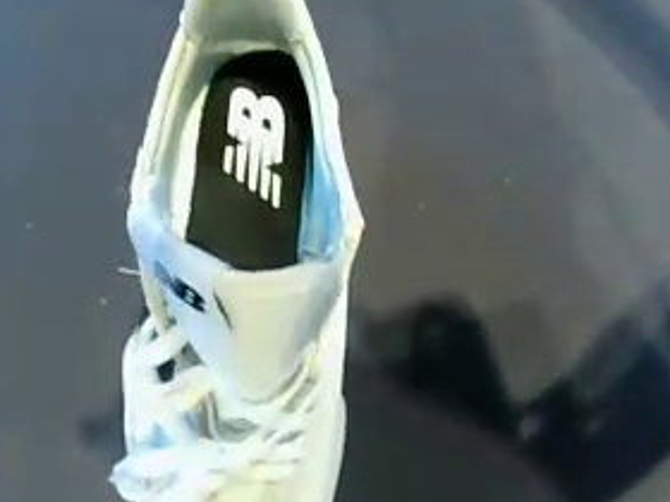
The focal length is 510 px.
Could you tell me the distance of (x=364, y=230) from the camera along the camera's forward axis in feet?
0.924

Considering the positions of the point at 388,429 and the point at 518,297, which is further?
the point at 518,297

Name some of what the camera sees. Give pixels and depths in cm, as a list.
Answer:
- dark insole (254, 161): 23.6 cm

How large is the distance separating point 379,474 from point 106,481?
0.152 meters

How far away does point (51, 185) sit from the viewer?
0.857 ft

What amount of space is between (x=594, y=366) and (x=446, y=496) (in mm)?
126

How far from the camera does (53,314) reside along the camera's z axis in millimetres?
247

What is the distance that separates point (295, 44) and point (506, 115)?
0.561 feet

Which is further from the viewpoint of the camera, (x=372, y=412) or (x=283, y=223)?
(x=372, y=412)

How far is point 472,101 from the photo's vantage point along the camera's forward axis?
1.015ft

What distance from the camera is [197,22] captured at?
187mm

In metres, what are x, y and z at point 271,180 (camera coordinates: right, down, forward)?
(-0.029, -0.033, 0.236)

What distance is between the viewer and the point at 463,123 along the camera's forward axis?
0.305 meters

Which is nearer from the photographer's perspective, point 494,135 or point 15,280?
point 15,280

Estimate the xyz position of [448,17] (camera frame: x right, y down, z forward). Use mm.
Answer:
(86, -161, 321)

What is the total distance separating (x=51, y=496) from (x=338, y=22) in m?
0.339

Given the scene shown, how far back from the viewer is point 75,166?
0.871 feet

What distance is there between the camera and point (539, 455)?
27.4 centimetres
